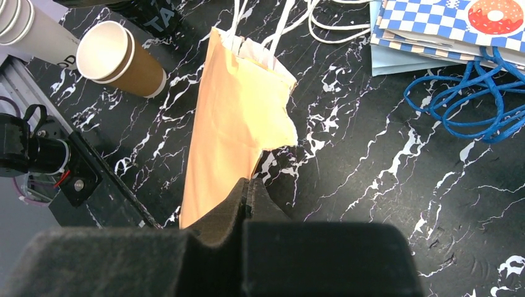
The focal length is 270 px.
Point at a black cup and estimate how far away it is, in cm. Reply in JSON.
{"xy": [151, 13], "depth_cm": 41.1}
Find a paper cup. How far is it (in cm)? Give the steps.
Pixel: (115, 63)
Endpoints: (115, 87), (131, 34)
Size in the image = √((131 - 115)² + (87 - 34)²) = 55 px
Physical size ≈ 7.7 cm
Depth = focal length · physical size / size in the image = 270 · 7.7 / 55 = 37.8 cm
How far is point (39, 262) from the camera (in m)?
0.03
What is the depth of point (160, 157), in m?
0.43
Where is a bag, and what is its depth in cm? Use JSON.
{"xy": [243, 125], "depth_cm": 14.3}
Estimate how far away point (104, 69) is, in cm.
36.5
